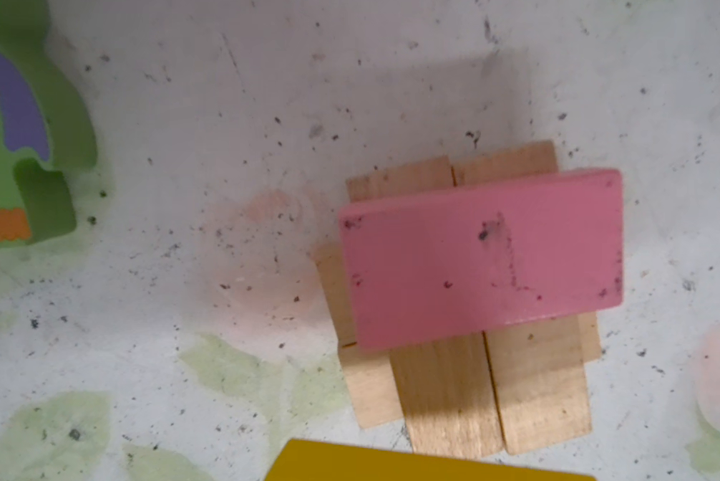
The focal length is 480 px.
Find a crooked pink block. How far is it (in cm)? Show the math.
Pixel: (468, 259)
Opposite edges: (348, 279), (621, 238)
Apparent span = √((621 - 348)² + (279 - 238)²) = 276 px
True span ≈ 5.8 cm
Depth = focal length · true span / apparent span = 480 · 5.8 / 276 = 10.1 cm
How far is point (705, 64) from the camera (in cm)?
14.2
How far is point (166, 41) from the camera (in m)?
0.124
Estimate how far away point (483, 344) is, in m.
0.122
